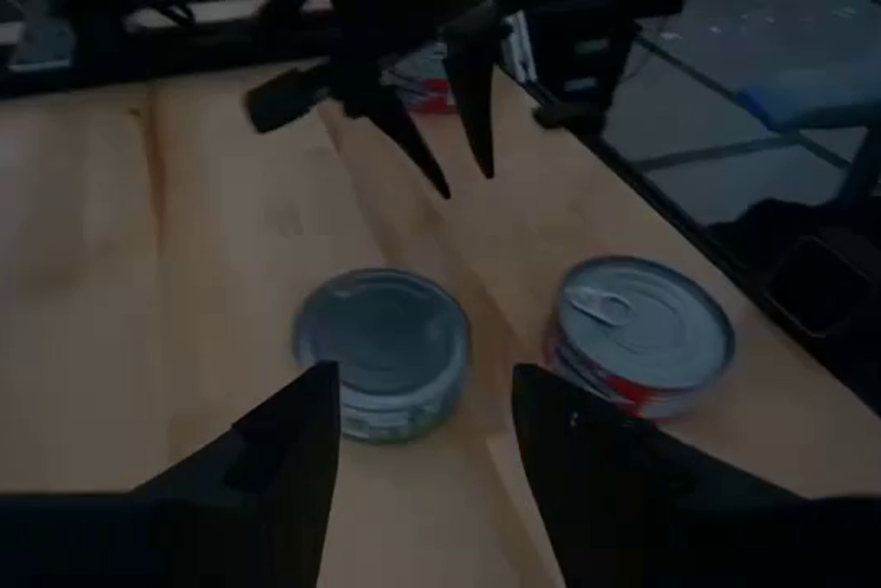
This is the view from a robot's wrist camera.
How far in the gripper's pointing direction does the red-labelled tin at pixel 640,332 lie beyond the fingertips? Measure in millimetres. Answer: 145
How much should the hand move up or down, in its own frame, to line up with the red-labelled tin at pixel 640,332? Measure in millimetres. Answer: down 50
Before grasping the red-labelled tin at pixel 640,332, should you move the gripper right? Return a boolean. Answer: true
